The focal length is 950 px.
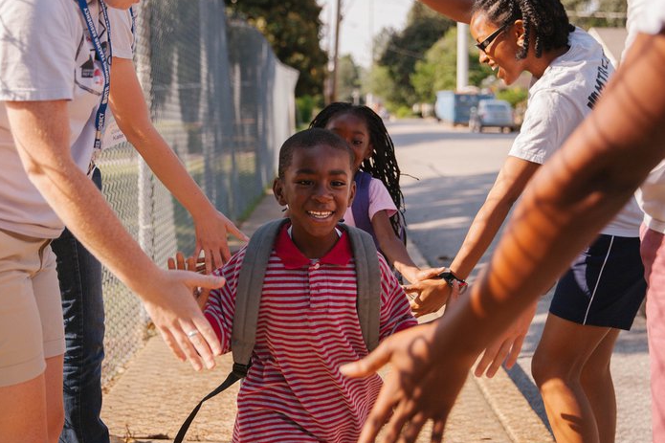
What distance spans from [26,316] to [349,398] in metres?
1.24

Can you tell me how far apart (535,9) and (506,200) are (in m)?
0.73

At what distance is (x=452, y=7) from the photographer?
152 inches

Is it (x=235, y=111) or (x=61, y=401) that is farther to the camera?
(x=235, y=111)

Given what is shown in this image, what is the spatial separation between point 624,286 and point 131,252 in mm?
1909

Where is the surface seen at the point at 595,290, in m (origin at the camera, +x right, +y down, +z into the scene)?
(0.89, 0.23, 3.23)

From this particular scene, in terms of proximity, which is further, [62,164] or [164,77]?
[164,77]

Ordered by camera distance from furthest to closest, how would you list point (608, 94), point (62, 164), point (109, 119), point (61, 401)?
1. point (109, 119)
2. point (61, 401)
3. point (62, 164)
4. point (608, 94)

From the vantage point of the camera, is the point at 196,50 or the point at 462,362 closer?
the point at 462,362

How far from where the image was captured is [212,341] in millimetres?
2030

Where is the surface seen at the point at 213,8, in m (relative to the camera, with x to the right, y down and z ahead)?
(-1.19, -2.13, 9.46)

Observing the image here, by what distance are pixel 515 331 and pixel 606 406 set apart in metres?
0.78

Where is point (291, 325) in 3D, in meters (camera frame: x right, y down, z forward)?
(-0.13, 0.34, 3.11)

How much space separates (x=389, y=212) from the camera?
402 centimetres

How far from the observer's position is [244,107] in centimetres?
1322

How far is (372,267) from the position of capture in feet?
10.2

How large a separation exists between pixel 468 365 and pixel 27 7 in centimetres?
121

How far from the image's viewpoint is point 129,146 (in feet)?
19.3

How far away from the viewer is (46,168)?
1.98 meters

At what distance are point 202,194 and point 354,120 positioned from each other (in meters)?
1.41

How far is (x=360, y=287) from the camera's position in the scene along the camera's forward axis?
122 inches

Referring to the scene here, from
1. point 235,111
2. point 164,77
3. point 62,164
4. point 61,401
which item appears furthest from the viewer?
point 235,111

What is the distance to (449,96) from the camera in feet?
178
